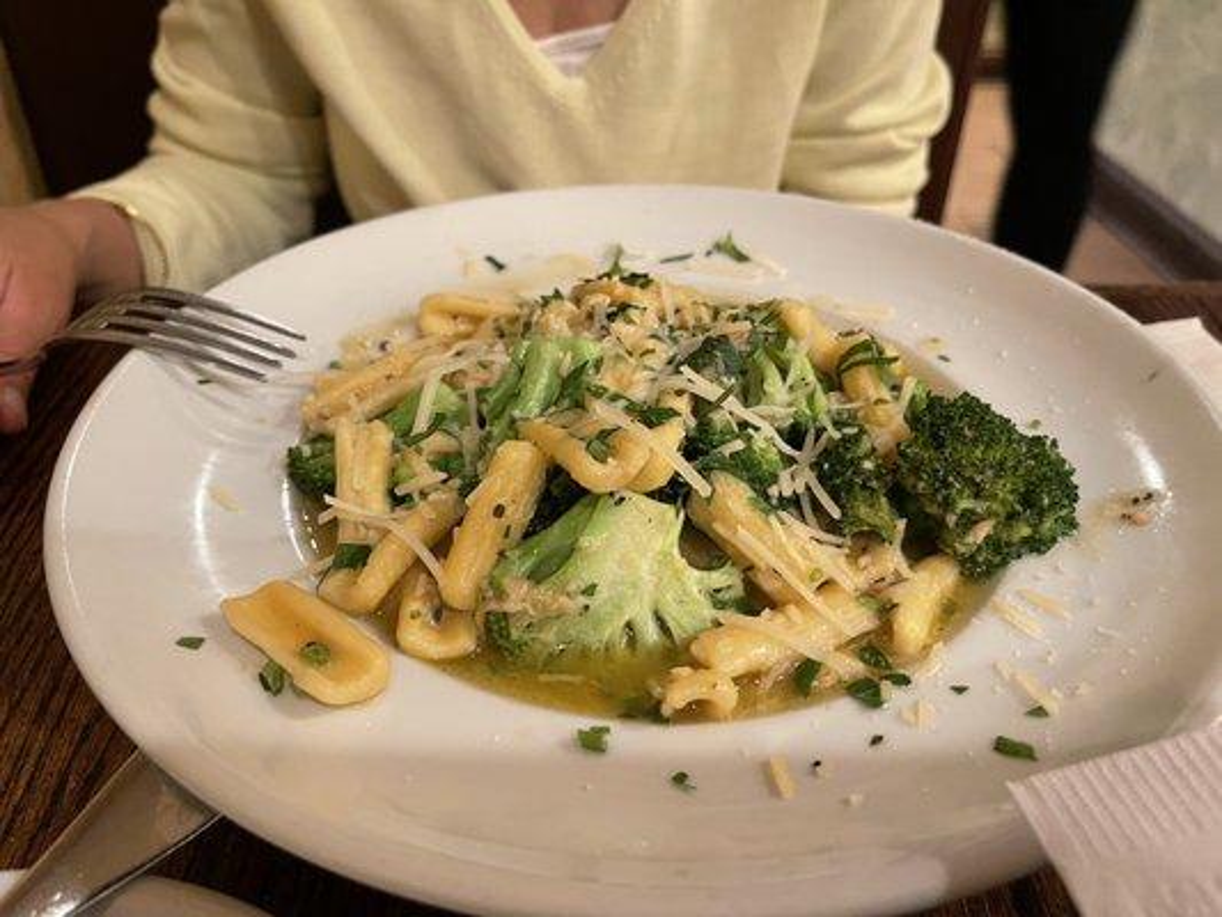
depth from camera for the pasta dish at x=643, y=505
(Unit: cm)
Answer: Roughly 37.6 cm
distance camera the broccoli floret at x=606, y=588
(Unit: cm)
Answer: Roughly 36.8 cm
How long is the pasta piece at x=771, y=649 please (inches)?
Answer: Roughly 1.8 in
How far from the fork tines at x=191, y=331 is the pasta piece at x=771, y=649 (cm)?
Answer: Roughly 17.3 cm
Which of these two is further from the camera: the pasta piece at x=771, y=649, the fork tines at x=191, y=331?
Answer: The fork tines
